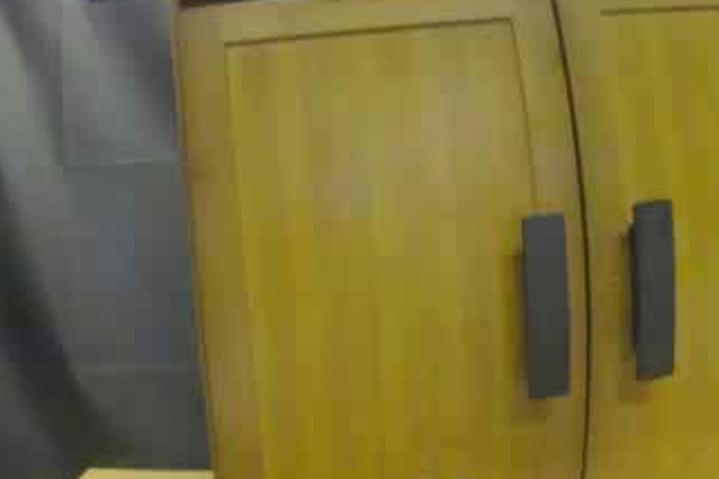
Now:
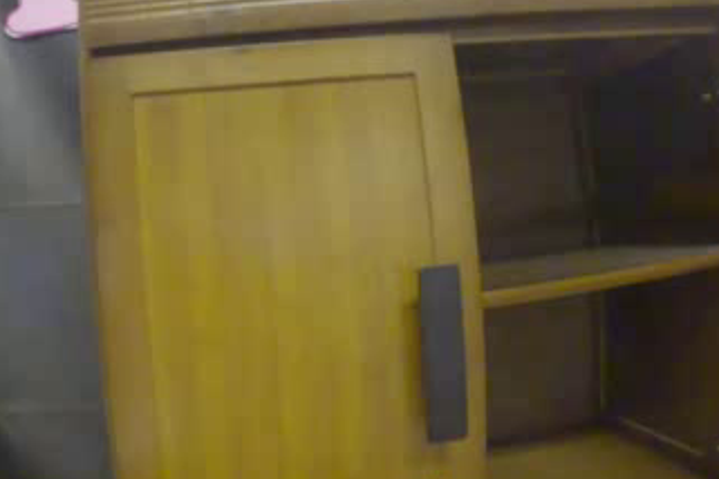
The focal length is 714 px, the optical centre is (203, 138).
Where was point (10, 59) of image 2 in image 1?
[87, 19]
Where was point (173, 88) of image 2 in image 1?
[266, 36]
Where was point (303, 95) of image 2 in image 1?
[399, 41]
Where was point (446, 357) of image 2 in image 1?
[550, 309]
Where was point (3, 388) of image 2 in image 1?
[89, 351]
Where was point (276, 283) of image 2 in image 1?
[376, 235]
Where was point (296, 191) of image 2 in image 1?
[395, 140]
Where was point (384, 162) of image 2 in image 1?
[483, 109]
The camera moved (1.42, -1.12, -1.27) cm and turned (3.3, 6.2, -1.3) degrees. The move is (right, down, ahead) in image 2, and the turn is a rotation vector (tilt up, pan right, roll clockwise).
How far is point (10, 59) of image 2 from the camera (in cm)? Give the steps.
In image 1: (87, 19)
Lens distortion: too large to triangulate
Estimated depth ≈ 134.5 cm
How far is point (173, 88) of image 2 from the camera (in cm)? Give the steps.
In image 1: (266, 36)
Lens distortion: too large to triangulate
Estimated depth ≈ 54.8 cm
